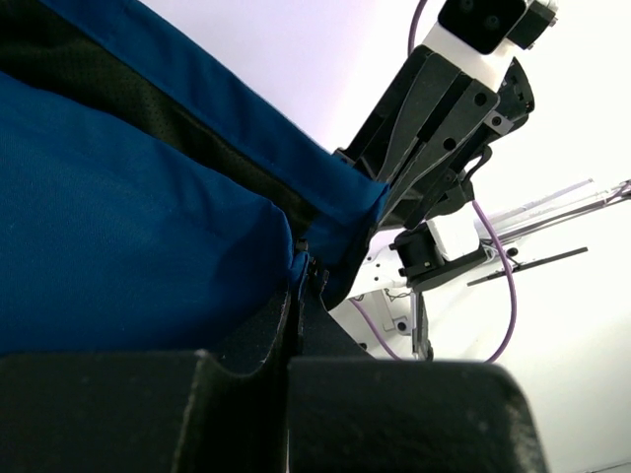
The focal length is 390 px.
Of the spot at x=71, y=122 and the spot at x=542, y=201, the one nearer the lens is the spot at x=71, y=122.
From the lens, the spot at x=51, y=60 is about 0.184 m away.
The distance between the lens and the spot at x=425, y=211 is 0.268 m.
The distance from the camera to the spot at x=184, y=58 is 0.175 m.
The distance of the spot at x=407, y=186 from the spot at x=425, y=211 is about 0.059 m.
